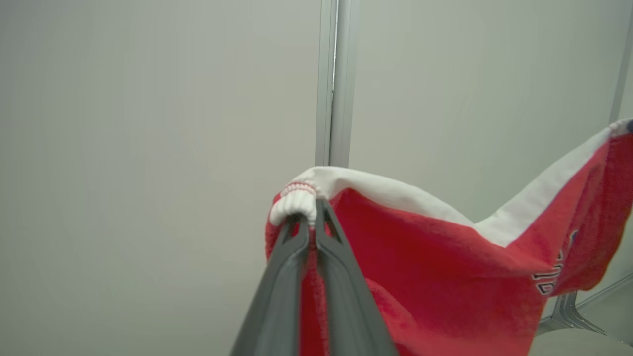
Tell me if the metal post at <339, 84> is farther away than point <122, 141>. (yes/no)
Yes.
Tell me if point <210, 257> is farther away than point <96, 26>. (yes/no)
Yes.
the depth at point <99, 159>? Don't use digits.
Thirty-four centimetres.
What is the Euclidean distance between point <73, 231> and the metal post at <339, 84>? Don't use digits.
Forty-nine centimetres.
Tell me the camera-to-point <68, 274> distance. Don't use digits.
Thirty-six centimetres.
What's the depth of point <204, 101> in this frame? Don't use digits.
Thirty-eight centimetres.
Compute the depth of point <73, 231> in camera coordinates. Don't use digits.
Thirty-five centimetres.
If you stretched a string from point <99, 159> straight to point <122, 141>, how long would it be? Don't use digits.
Four centimetres.
